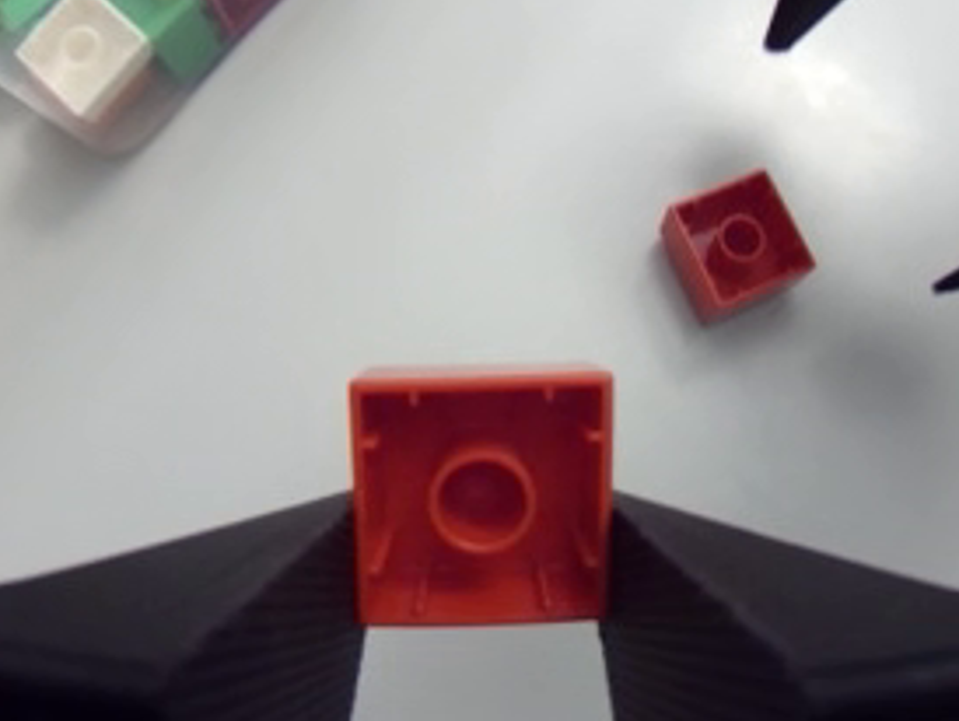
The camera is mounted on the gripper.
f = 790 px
the red duplo brick @ (481,442) aperture needed ... 0.031 meters
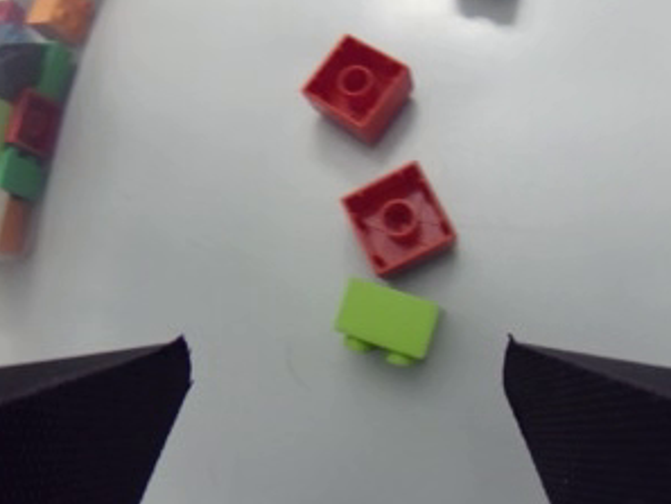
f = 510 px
the green brick @ (389,317) aperture needed ... 0.019 meters
